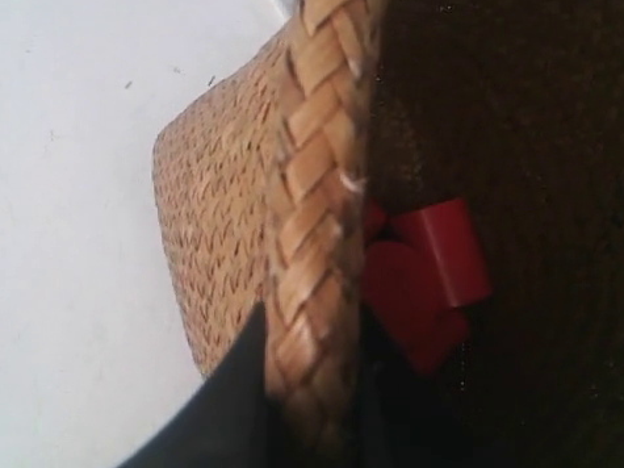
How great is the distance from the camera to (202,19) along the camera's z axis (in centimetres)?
42.0

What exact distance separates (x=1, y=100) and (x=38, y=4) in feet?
0.228

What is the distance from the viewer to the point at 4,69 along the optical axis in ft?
1.205

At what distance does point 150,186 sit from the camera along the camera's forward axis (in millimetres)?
374

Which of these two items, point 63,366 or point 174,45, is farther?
point 174,45

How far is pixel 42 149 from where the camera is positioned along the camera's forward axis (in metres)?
0.360

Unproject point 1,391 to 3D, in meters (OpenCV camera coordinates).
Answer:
(-0.149, 0.075, 0.320)

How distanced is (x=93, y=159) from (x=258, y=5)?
16.0 cm

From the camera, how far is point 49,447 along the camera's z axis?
31.9cm

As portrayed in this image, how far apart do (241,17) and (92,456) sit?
28.1cm

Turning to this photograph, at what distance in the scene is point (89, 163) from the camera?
0.367 meters

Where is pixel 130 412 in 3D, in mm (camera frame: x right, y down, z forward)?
(-91, 89, 334)

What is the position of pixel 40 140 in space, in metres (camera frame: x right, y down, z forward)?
(-0.154, -0.053, 0.362)

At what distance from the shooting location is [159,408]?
339 millimetres

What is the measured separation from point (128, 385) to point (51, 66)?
0.190 meters

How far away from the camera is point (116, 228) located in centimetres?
36.1

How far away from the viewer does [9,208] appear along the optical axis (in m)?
0.346

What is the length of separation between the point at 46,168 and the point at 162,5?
135 millimetres

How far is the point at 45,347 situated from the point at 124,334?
3.8 centimetres
